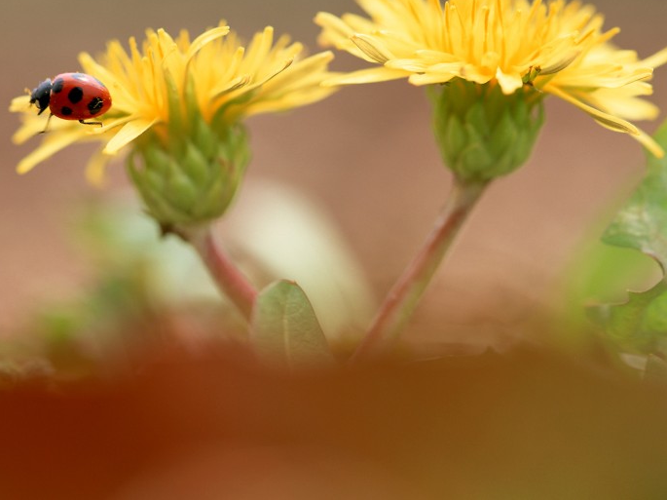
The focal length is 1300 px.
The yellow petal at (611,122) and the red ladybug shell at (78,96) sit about 2.0 inches from each other.
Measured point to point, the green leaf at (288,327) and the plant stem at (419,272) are 0.8 inches apart.
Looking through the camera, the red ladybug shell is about 4.8 inches away.
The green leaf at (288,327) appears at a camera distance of 4.8 inches.
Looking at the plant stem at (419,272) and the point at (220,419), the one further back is the plant stem at (419,272).
